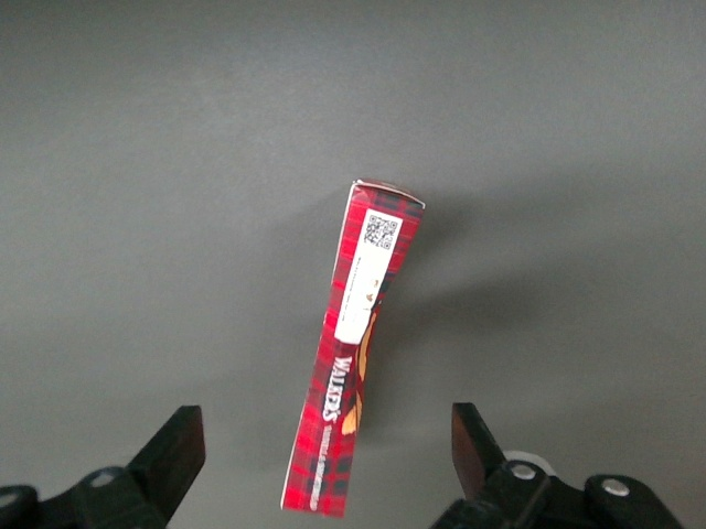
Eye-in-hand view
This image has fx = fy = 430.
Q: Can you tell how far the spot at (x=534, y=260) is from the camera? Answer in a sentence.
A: From the viewpoint of this photo, the spot at (x=534, y=260) is 33.0 centimeters away.
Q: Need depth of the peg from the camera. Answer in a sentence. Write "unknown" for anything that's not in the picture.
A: unknown
